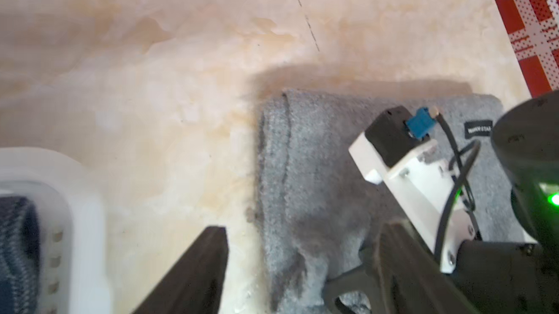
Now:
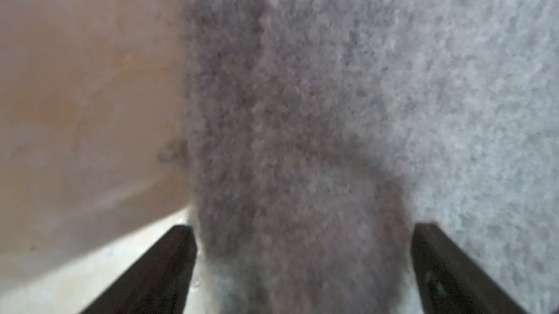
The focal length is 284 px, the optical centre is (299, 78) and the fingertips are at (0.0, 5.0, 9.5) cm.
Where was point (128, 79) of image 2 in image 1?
[237, 188]
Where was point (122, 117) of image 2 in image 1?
[234, 203]
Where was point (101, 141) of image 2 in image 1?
[227, 213]
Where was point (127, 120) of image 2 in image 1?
[236, 204]
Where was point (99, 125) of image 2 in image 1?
[227, 206]
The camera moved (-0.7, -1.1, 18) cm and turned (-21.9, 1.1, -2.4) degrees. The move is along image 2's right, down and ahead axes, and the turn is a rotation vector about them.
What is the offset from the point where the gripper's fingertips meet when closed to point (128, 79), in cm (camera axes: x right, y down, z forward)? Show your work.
Match in image 1: (237, 188)
Lens distortion: small
Without the rotation = (237, 188) rotated by (21.9, -1.1, 2.4) degrees = (233, 72)
Disparity in x = 233 - 128 = 105 px
Pixels from centre = 233 - 299 = -66 px
Depth = (focal length * move right - pixels from centre * move ahead) / disparity = (284 * (-0.7) - (-66) * 18) / 105 = (-198.8 - (-1188)) / 105 = 989.2 / 105 = 9.4 cm
Right of the camera = (x - centre x) * depth / focal length = (128 - 299) * 9.4 / 284 = -5.7 cm
Down from the camera = (y - centre y) * depth / focal length = (79 - 78) * 9.4 / 284 = 0.0 cm
From the fingertips = (right, down, depth) - fingertips = (-5.7, 0.0, 9.4) - (0.0, 5.0, 9.5) = (-5.7, -5.0, -0.1) cm
Between the fingers? no
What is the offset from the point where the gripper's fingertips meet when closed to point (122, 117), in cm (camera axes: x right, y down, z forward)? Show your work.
Match in image 1: (234, 203)
Lens distortion: small
Without the rotation = (234, 203) rotated by (21.9, -1.1, 2.4) degrees = (231, 85)
Disparity in x = 231 - 122 = 109 px
Pixels from centre = 231 - 299 = -68 px
Depth = (focal length * move right - pixels from centre * move ahead) / disparity = (284 * (-0.7) - (-68) * 18) / 109 = (-198.8 - (-1224)) / 109 = 1025.2 / 109 = 9.4 cm
Right of the camera = (x - centre x) * depth / focal length = (122 - 299) * 9.4 / 284 = -5.9 cm
Down from the camera = (y - centre y) * depth / focal length = (117 - 78) * 9.4 / 284 = 1.3 cm
From the fingertips = (right, down, depth) - fingertips = (-5.9, 1.3, 9.4) - (0.0, 5.0, 9.5) = (-5.9, -3.7, -0.1) cm
Between the fingers? no
